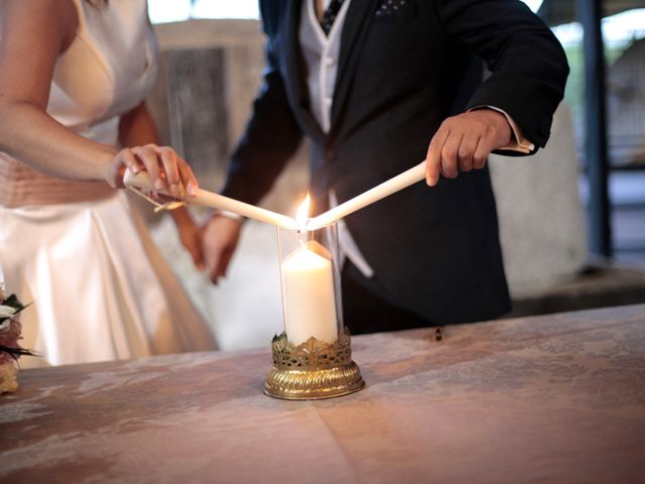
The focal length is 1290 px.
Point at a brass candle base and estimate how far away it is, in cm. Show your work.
Location: (312, 369)
Edge pixels: (267, 373), (358, 367)
Span in pixels = sqrt((358 - 267)**2 + (373 - 367)**2) = 91 px
Real span ~ 11.2 cm
Distance = focal length * real span / span in pixels = 1290 * 11.2 / 91 = 158.8 cm
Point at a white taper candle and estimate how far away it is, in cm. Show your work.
Location: (216, 202)
Edge pixels: (123, 177), (294, 224)
Span in pixels = sqrt((294 - 123)**2 + (224 - 177)**2) = 177 px
Real span ~ 22.3 cm
Distance = focal length * real span / span in pixels = 1290 * 22.3 / 177 = 162.5 cm
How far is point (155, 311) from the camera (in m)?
2.333
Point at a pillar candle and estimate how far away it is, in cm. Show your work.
Location: (308, 296)
Edge pixels: (303, 245), (312, 336)
Span in pixels = sqrt((312 - 303)**2 + (336 - 245)**2) = 91 px
Real span ~ 11.2 cm
Distance = focal length * real span / span in pixels = 1290 * 11.2 / 91 = 158.8 cm
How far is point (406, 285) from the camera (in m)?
2.212
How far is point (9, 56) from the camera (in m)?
1.904
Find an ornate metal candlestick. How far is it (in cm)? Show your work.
Location: (310, 321)
Edge pixels: (308, 232), (314, 397)
Span in pixels = sqrt((314 - 308)**2 + (397 - 232)**2) = 165 px
Real span ~ 20.3 cm
Distance = focal length * real span / span in pixels = 1290 * 20.3 / 165 = 158.7 cm
